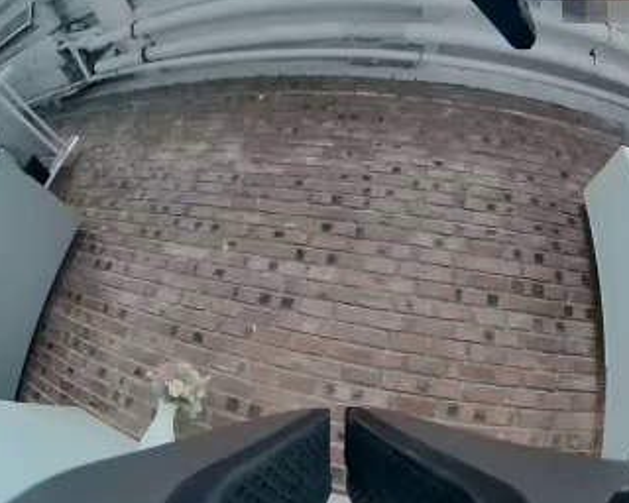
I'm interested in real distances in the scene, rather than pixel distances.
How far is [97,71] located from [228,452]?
102.26 inches

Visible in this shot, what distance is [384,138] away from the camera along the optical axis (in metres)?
1.27

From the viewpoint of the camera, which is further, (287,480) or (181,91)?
(181,91)

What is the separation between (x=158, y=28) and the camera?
139.0cm

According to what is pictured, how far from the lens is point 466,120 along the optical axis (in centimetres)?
125.9

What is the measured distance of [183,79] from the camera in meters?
1.79

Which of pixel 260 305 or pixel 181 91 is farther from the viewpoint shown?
pixel 181 91

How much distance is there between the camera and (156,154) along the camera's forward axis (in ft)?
4.83

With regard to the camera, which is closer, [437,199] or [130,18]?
[437,199]

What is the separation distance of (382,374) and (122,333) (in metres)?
0.99

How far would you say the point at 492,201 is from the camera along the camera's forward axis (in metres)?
1.05

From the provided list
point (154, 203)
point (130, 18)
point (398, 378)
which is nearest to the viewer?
point (398, 378)

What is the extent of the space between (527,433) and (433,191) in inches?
36.19

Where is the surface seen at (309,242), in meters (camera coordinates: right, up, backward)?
(-0.018, 0.033, -1.086)

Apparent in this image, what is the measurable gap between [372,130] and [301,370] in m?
1.06

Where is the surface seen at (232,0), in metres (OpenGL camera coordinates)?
(-0.423, 1.254, -1.233)

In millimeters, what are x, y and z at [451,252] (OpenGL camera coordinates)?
(481, -1, -984)

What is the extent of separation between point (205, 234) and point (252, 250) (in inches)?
9.03

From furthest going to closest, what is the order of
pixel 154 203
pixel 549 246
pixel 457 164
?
pixel 154 203 → pixel 457 164 → pixel 549 246

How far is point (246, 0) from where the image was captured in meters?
1.22

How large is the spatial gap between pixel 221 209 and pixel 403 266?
770mm

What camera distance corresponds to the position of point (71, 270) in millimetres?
1237

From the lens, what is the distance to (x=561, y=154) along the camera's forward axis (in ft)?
3.62
